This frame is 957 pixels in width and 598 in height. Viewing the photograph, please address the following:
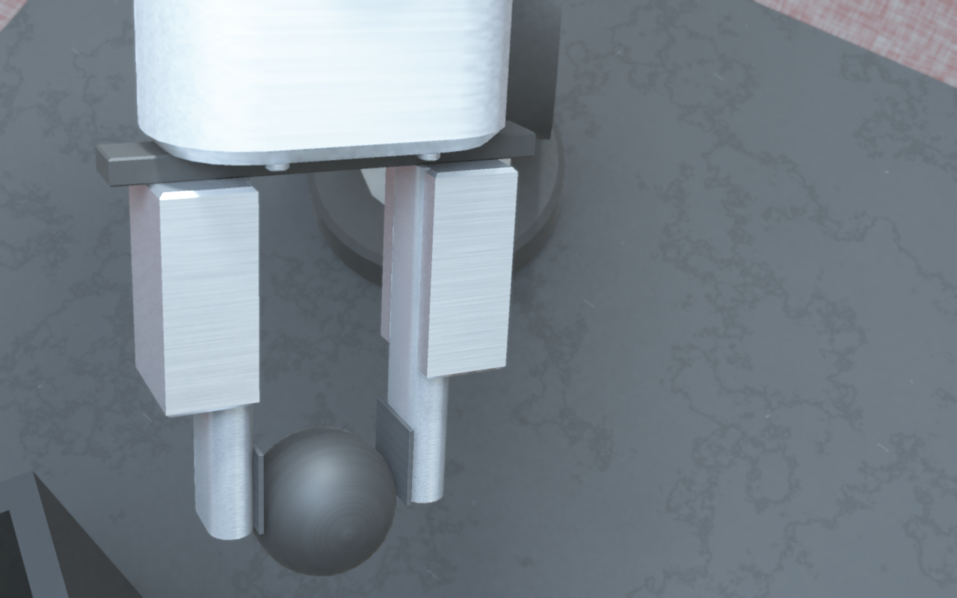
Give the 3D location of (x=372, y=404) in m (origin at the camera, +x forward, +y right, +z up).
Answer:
(0.724, -0.057, -0.056)

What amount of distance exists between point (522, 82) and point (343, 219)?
6.78 inches

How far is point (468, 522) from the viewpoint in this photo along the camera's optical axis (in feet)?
2.29

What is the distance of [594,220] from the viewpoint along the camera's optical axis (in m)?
0.78

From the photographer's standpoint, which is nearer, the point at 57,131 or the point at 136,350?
the point at 136,350

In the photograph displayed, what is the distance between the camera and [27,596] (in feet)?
1.80

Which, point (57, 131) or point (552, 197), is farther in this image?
point (57, 131)

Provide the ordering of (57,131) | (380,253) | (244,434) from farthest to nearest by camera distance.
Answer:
(57,131) > (380,253) > (244,434)

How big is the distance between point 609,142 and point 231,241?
539 millimetres

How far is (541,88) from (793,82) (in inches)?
10.84

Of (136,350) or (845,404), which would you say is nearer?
(136,350)

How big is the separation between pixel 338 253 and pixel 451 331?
448mm

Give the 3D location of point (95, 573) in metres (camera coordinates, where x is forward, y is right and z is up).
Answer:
(0.529, -0.150, -0.107)

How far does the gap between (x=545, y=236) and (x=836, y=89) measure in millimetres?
210

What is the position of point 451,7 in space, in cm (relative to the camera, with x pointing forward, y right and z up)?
(27.7, -0.5, 6.0)

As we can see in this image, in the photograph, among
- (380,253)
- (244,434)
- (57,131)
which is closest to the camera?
(244,434)

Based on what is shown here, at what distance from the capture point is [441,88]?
11.10 inches

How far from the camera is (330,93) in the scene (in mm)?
271

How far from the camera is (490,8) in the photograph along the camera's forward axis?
28.2 cm

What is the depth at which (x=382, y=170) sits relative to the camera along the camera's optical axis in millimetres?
704

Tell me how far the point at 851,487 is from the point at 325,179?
0.33 m

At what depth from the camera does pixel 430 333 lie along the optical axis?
0.31m

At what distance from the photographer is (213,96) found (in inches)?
10.39
